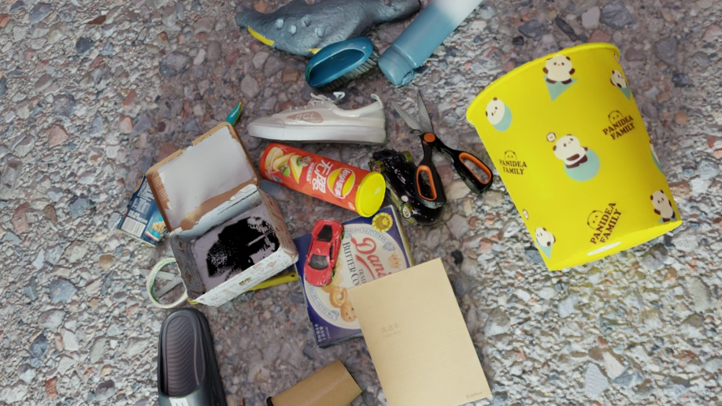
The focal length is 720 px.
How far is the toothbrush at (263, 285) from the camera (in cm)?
119.1
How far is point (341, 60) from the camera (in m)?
1.21
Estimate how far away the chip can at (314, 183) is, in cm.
117.5
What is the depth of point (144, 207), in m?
1.23
